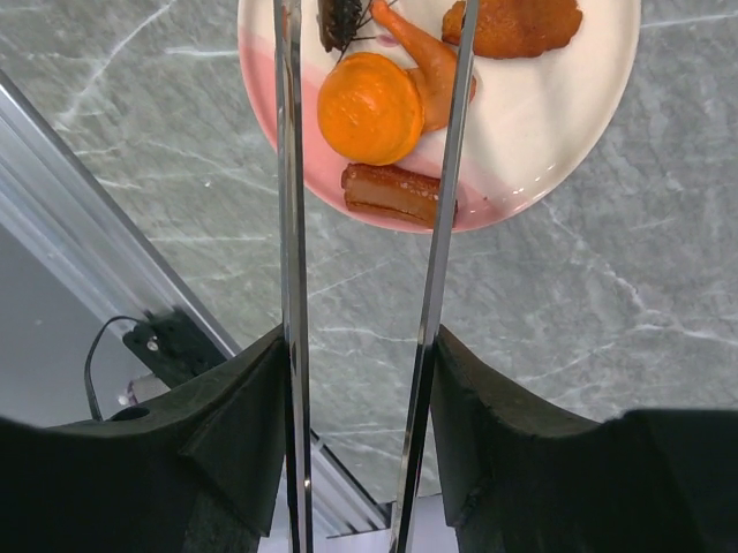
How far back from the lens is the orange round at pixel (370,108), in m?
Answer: 0.233 m
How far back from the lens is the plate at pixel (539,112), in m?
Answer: 0.259 m
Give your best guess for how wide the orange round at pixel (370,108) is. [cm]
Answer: 5.8 cm
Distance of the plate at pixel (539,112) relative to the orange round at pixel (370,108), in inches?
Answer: 3.9 in
